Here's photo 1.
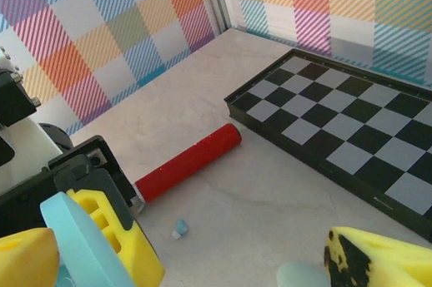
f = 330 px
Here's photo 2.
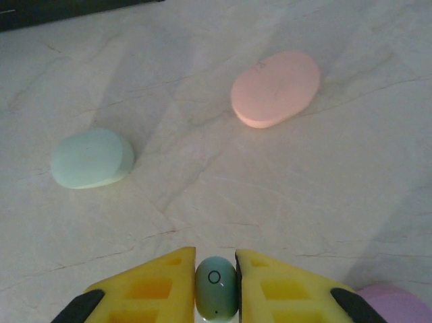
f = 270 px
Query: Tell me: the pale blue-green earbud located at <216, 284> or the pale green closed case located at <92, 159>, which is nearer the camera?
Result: the pale blue-green earbud
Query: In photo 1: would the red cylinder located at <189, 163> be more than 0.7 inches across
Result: yes
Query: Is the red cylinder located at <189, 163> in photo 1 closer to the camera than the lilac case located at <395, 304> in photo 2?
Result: no
